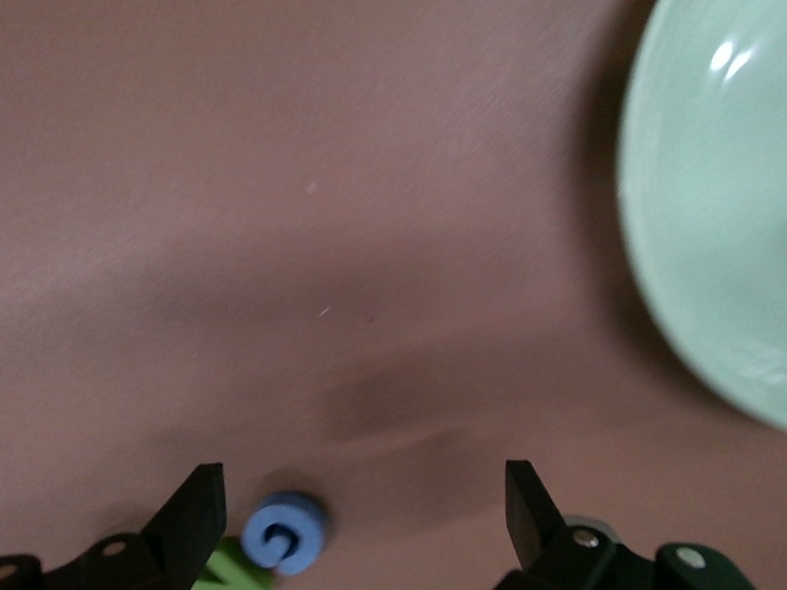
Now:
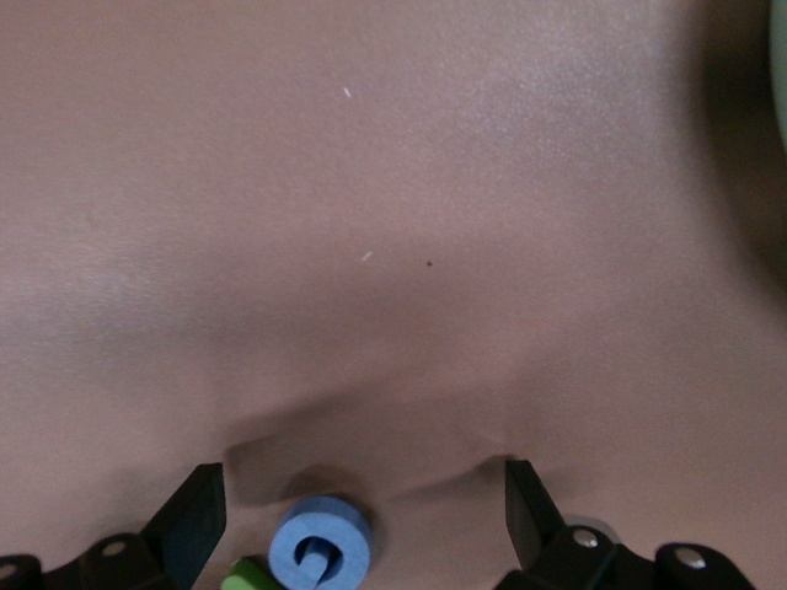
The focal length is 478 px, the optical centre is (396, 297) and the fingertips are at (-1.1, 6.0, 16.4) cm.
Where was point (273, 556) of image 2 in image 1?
[246, 537]
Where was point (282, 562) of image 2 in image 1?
[253, 542]
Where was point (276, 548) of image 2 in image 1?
[248, 531]
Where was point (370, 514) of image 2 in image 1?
[325, 506]
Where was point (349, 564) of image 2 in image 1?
[307, 545]
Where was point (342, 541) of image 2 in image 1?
[301, 527]
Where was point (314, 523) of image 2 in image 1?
[279, 512]
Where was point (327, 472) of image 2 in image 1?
[292, 473]
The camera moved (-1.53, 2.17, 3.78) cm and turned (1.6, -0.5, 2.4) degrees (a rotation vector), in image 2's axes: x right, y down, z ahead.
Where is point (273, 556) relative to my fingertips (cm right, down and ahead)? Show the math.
Match in image 1: (246, 537)
Lens distortion: small, but the point shifts too little to triangulate reliably
Estimated depth ≈ 14.9 cm
Right of the camera = (x − centre x) × depth ÷ focal length = (273 − 396) × 14.9 ÷ 478 = -3.8 cm
Down from the camera = (y − centre y) × depth ÷ focal length = (556 − 297) × 14.9 ÷ 478 = 8.1 cm
Offset = (right, down, depth) − fingertips = (-3.8, 8.1, 14.9) − (-1.1, 6.0, 16.4) = (-2.7, 2.1, -1.5) cm
Between the fingers? no
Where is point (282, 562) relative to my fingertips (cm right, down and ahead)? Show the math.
Match in image 1: (253, 542)
Lens distortion: small
With the camera's turn undone = (253, 542) rotated by (-1.6, 0.5, -2.4) degrees = (266, 564)
Shift in x = 266 − 282 = -16 px
Pixels from centre = 266 − 396 = -130 px
Depth = (focal length × move right − pixels from centre × move ahead) ÷ shift = (478 × (-1.53) − (-130) × 3.78) ÷ (-16) = (-731.34 − (-491.4)) ÷ (-16) = -239.94 ÷ (-16) = 15.0 cm
Right of the camera = (x − centre x) × depth ÷ focal length = (282 − 396) × 15.0 ÷ 478 = -3.6 cm
Down from the camera = (y − centre y) × depth ÷ focal length = (562 − 297) × 15.0 ÷ 478 = 8.3 cm
Offset = (right, down, depth) − fingertips = (-3.6, 8.3, 15.0) − (-1.1, 6.0, 16.4) = (-2.5, 2.3, -1.4) cm
Between the fingers? no
